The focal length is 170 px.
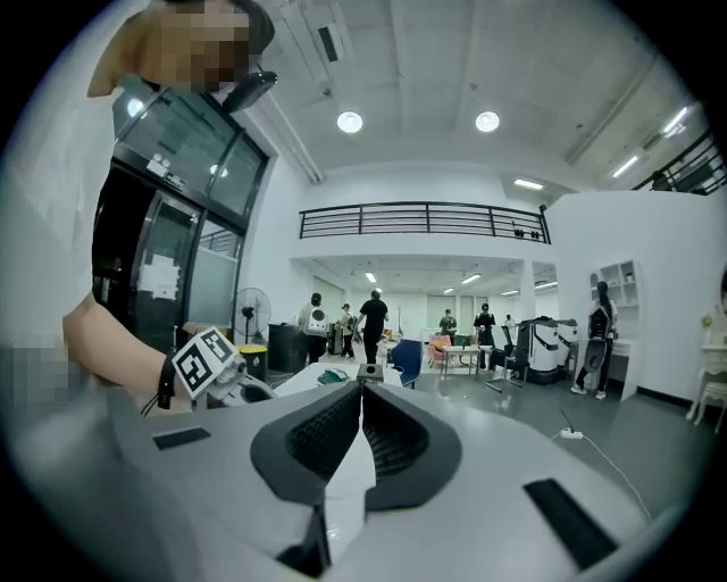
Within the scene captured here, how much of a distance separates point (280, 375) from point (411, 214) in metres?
4.12

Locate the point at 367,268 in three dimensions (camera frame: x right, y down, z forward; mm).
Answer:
(89, -796, 4866)

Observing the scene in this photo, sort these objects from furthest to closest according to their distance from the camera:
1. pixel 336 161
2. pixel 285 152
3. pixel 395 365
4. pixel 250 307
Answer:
pixel 336 161 → pixel 285 152 → pixel 250 307 → pixel 395 365

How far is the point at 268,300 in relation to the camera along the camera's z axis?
3.02 metres

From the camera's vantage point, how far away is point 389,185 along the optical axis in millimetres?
3662

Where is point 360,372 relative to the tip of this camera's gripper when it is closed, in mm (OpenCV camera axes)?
(-11, 307, 671)

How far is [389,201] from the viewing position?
3.61 m

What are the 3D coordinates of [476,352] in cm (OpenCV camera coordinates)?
(217.4, 109.2, 289.2)

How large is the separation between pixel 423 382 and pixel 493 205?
13.644 ft

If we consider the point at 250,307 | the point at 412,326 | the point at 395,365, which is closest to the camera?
the point at 395,365

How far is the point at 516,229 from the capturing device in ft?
10.02

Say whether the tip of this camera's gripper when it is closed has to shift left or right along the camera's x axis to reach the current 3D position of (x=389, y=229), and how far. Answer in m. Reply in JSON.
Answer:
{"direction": "right", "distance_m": 0.547}

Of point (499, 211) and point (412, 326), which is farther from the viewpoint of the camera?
point (412, 326)

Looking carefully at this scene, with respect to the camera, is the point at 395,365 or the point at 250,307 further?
the point at 250,307

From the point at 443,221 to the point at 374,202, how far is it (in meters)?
1.61

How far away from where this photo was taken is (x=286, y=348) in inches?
107.30

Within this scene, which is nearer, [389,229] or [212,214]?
[212,214]

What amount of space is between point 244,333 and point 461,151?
6.27 m

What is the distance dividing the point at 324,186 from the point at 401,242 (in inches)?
103.98

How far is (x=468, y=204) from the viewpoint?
3198 mm

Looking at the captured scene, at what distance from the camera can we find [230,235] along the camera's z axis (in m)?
2.51

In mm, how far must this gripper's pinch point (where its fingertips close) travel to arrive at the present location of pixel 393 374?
1032

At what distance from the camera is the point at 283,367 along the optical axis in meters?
2.71

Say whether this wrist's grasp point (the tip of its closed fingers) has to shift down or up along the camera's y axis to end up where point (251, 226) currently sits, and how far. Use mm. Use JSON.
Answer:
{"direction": "up", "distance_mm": 1365}

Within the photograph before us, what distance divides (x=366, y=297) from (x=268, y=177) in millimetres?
5159

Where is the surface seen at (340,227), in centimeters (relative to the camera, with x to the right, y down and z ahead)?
(-55.0, -156.4, 372.3)

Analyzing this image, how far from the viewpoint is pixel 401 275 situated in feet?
17.32
